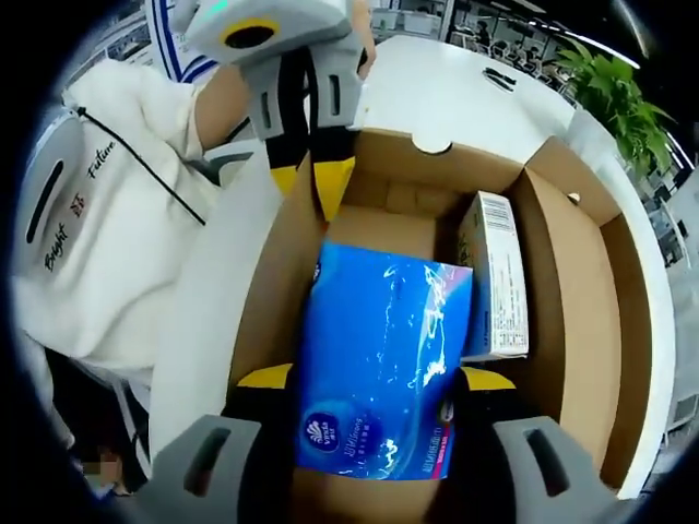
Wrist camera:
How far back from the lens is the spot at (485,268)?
The distance from the camera to the spot at (485,268) is 13 cm.

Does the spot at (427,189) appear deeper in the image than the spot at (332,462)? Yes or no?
yes

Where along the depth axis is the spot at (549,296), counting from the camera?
In camera coordinates, the spot at (549,296) has a depth of 10 cm.

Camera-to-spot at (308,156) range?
The depth of the spot at (308,156) is 13 cm.

